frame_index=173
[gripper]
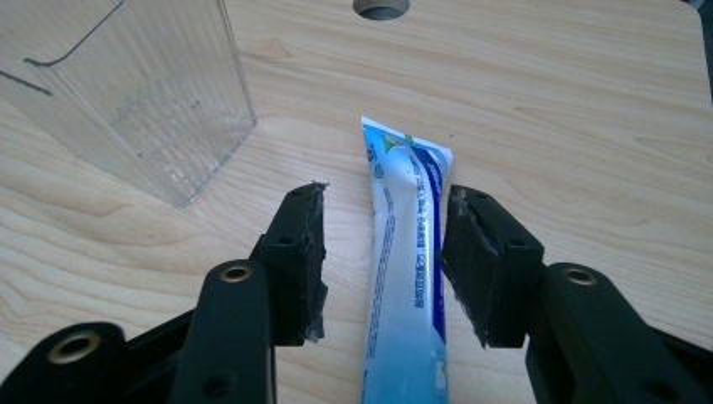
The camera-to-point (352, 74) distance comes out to 272 millimeters.
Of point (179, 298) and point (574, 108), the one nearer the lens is point (179, 298).
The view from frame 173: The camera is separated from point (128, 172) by 204 millimeters.
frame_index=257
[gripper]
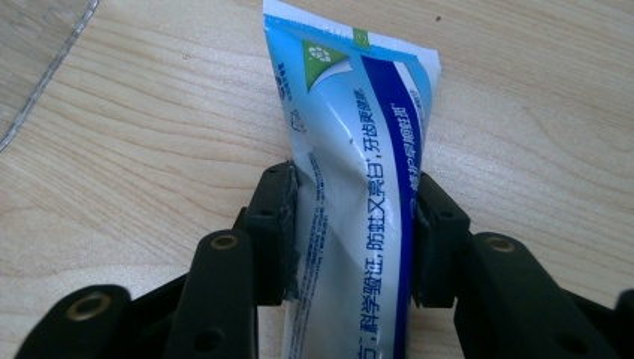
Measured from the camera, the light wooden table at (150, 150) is 118 millimeters away.
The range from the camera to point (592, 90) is 116 millimeters.
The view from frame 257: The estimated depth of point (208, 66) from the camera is 122 millimeters.
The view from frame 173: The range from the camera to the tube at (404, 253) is 156 millimeters.
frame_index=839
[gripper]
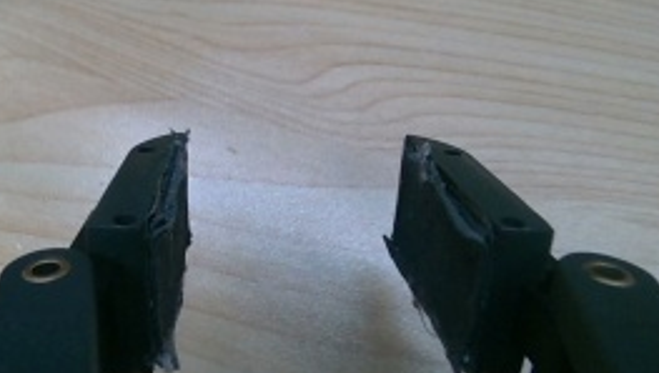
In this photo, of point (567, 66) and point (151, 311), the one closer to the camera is point (151, 311).
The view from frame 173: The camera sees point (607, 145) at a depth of 229 millimeters.
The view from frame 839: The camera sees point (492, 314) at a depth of 79 millimeters.
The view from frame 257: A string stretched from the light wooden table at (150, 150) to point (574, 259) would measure 152 millimeters.
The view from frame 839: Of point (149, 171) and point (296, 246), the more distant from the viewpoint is point (296, 246).
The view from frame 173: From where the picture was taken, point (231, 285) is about 66 millimeters away.
